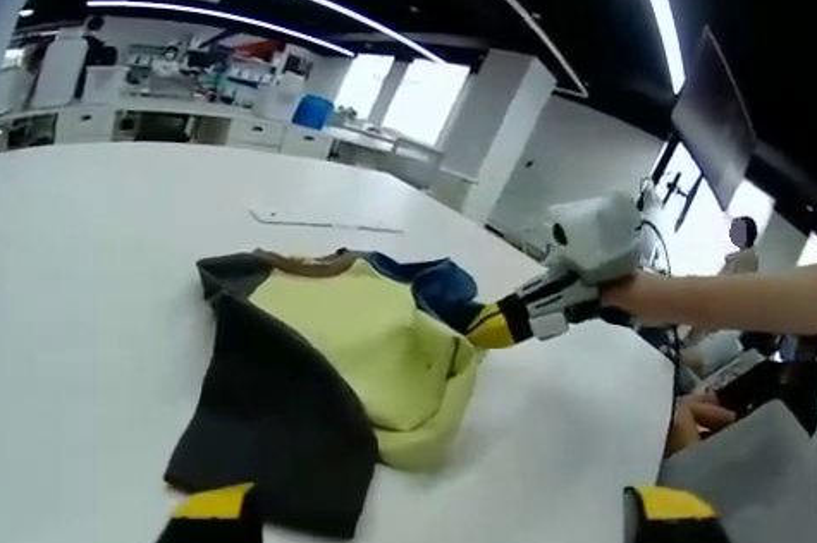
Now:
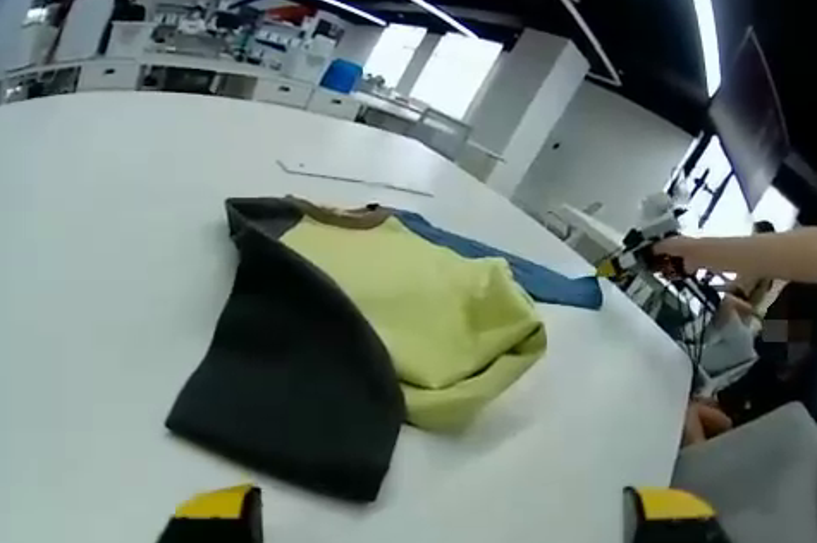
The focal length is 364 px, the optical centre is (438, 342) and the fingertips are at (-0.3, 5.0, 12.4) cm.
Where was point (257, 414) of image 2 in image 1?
[244, 466]
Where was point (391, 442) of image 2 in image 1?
[366, 481]
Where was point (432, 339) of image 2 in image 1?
[397, 381]
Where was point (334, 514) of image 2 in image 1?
out of view
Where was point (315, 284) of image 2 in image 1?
[285, 341]
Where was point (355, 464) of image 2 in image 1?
[335, 504]
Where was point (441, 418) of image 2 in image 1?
[411, 456]
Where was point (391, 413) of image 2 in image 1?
[365, 455]
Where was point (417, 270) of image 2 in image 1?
[381, 313]
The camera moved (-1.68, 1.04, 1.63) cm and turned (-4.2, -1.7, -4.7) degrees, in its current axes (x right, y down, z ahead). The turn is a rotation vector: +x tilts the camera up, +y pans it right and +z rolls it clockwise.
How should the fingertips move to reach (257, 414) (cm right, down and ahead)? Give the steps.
Match in image 1: (244, 466)
Lens distortion: too large to triangulate
Depth by eye ≈ 15.7 cm
Right of the camera ≈ -8.7 cm
Down from the camera ≈ 3.5 cm
Offset = (right, down, depth) − fingertips = (-8.7, 3.5, 15.7) − (-0.3, 5.0, 12.4) = (-8.4, -1.5, 3.3) cm
Between the fingers? no
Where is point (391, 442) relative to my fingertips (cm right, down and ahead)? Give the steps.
Match in image 1: (366, 481)
Lens distortion: too large to triangulate
Depth by eye ≈ 17.9 cm
Right of the camera ≈ -2.4 cm
Down from the camera ≈ 5.1 cm
Offset = (right, down, depth) − fingertips = (-2.4, 5.1, 17.9) − (-0.3, 5.0, 12.4) = (-2.1, 0.1, 5.5) cm
Between the fingers? no
